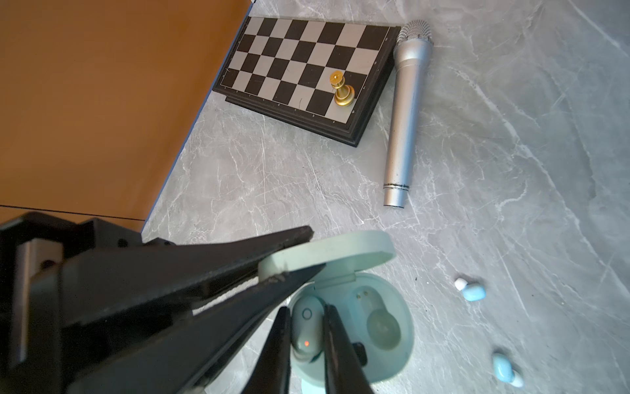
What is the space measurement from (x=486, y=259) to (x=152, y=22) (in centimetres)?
65.6

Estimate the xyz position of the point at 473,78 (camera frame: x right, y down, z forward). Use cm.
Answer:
(21.6, -13.6, 28.6)

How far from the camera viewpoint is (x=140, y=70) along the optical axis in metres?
0.44

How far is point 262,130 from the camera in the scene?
0.42 metres

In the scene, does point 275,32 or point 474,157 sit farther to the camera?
point 275,32

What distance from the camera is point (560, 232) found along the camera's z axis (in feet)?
0.73

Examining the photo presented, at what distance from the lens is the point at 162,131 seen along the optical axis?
0.51m

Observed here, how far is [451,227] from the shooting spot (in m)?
0.26

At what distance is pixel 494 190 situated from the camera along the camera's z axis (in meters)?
0.25

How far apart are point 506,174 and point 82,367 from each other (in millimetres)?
352

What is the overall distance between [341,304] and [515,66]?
34.9cm

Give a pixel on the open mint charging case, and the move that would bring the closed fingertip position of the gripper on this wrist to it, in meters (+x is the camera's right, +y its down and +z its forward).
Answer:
[392, 361], offset (0.036, 0.015, -0.004)

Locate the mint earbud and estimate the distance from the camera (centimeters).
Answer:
(307,332), 9.3 centimeters

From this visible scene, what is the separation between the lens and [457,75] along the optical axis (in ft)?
0.97

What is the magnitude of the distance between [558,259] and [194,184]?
21.83 inches

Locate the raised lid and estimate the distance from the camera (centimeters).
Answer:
(327, 252), 7.9 centimeters

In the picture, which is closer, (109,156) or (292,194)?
(292,194)

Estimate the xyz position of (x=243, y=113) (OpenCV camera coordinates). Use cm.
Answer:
(-12.9, -14.6, 44.8)

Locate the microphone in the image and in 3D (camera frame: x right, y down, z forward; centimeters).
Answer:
[405, 112], at (12.5, -9.2, 28.1)

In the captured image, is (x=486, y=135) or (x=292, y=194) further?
(x=292, y=194)

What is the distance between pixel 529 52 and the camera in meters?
0.27
